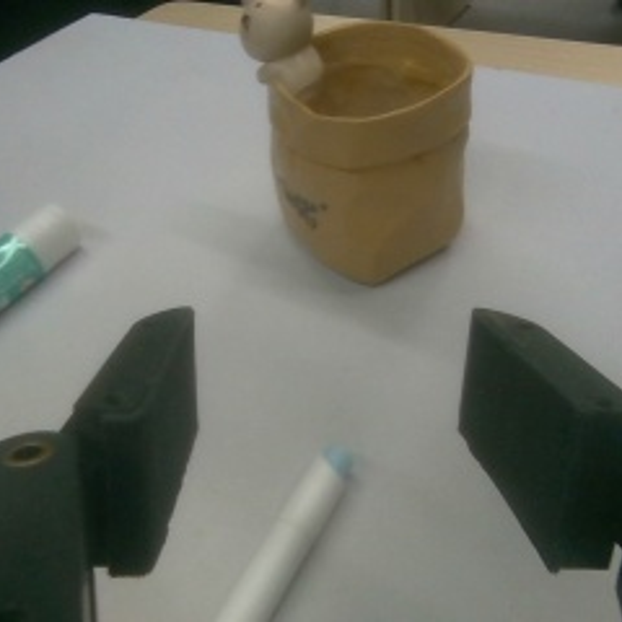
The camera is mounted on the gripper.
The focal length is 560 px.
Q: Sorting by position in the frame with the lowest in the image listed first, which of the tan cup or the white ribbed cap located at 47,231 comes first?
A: the white ribbed cap
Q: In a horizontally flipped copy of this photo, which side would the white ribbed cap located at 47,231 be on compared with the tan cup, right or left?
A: right
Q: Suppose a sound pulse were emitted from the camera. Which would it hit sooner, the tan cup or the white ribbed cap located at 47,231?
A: the tan cup
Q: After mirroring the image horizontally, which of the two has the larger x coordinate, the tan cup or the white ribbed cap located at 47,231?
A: the white ribbed cap
